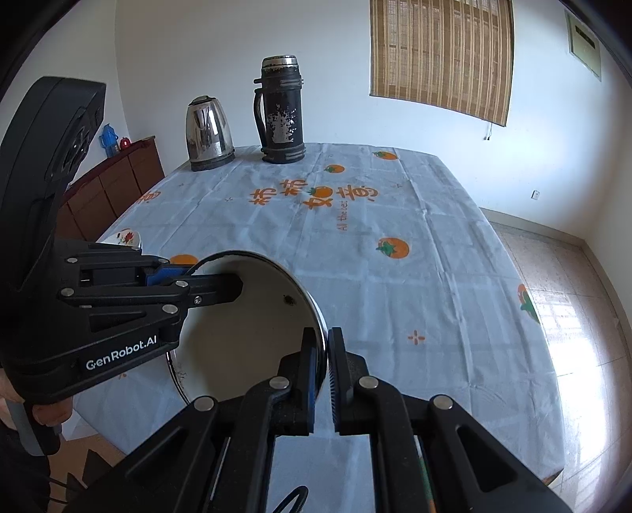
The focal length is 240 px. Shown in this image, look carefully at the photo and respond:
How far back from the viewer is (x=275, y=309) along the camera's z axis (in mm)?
144

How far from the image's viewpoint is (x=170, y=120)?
171.4 centimetres

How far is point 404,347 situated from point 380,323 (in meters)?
0.043

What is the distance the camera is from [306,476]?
0.537 ft

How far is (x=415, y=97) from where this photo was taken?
4.548 ft

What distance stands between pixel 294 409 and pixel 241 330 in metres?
0.090

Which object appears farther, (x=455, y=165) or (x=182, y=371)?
(x=455, y=165)

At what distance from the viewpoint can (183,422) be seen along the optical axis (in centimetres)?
5.3

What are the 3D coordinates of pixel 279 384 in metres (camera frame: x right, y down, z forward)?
(-0.013, 0.038, 0.075)

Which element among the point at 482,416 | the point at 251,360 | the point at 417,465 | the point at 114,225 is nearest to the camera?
the point at 417,465

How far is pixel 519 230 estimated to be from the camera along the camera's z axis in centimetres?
187.1

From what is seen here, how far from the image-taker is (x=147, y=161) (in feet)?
6.074

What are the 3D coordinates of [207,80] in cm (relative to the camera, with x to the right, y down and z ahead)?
(-95.7, -164.6, 143.7)

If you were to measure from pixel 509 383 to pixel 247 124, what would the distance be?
2.239 meters

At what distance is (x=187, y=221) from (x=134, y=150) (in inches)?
86.53

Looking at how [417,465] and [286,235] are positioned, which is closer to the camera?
[417,465]

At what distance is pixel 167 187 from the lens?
0.610 meters

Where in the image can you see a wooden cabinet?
(115,185)
